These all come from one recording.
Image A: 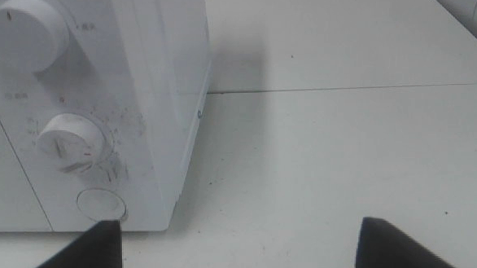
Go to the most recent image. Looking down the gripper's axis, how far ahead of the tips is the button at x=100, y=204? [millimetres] 166
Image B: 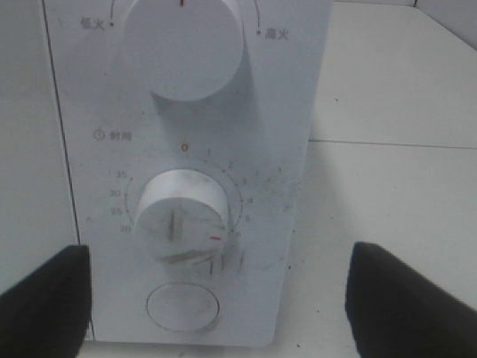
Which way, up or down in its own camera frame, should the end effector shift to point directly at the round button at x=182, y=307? down
